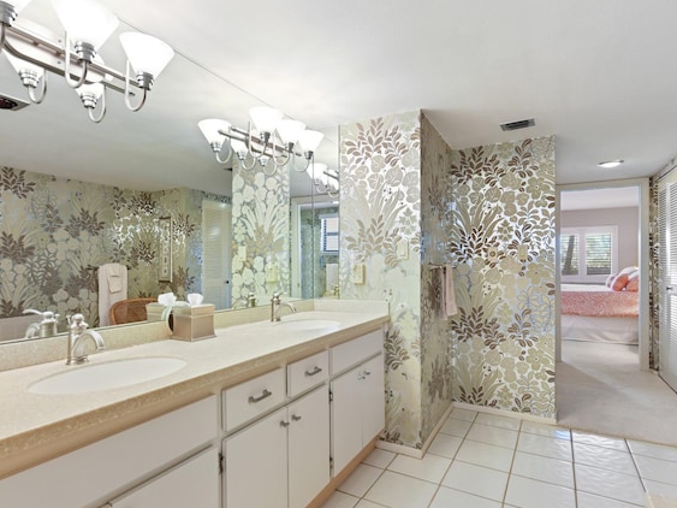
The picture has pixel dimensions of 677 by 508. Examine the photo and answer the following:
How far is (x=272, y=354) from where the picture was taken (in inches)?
56.1

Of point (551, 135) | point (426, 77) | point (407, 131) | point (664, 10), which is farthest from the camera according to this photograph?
point (551, 135)

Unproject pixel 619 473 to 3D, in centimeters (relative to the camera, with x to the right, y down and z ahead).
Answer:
(163, 127, 216)

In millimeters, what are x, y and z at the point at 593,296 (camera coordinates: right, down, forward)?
(3939, 660, 5757)

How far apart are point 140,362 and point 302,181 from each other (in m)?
1.66

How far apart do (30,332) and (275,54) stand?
1490mm

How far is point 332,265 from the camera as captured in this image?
106 inches

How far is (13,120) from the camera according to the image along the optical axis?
4.06ft

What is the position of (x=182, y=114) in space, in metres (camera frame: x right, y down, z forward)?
(-0.79, -0.70, 1.86)

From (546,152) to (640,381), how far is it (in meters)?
2.70

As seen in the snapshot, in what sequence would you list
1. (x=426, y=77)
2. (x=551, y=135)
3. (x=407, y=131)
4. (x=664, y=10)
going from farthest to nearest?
(x=551, y=135), (x=407, y=131), (x=426, y=77), (x=664, y=10)

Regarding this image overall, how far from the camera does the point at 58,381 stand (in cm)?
114

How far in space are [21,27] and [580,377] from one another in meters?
4.95

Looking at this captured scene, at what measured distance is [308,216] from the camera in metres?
2.68

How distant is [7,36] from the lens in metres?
1.22

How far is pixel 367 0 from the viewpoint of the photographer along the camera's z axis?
4.50 feet

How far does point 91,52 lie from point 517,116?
238 cm

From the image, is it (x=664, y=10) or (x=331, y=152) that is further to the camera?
(x=331, y=152)

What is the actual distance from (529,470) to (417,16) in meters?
2.46

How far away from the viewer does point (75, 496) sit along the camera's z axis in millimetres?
835

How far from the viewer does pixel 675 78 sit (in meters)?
1.97

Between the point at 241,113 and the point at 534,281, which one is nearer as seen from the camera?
the point at 241,113

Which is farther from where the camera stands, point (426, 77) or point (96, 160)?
point (426, 77)
